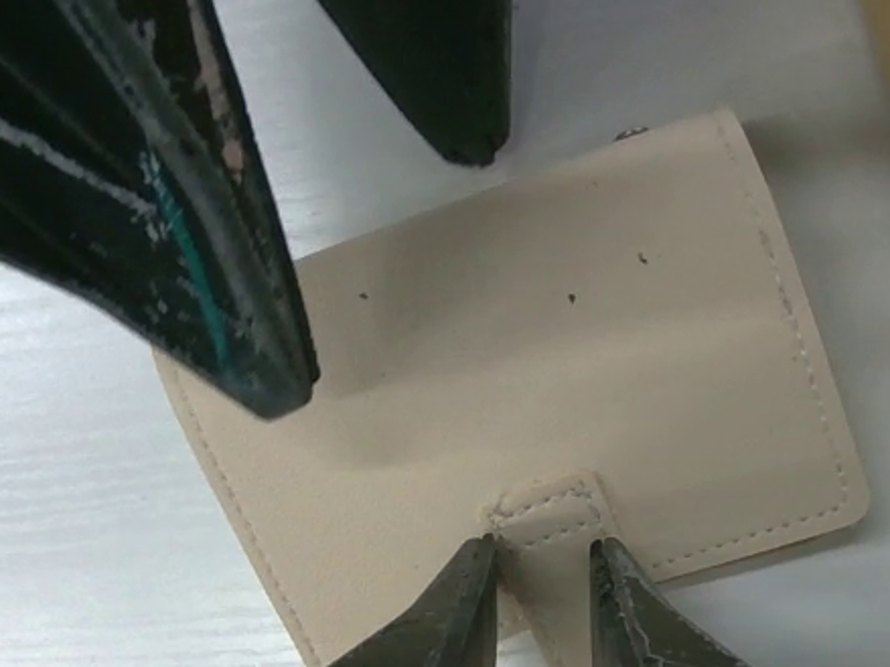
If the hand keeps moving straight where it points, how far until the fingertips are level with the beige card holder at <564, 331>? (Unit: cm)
2.4 centimeters

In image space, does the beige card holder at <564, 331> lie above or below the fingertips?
above

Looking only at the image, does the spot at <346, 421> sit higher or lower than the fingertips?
higher

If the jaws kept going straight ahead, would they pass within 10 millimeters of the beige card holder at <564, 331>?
no

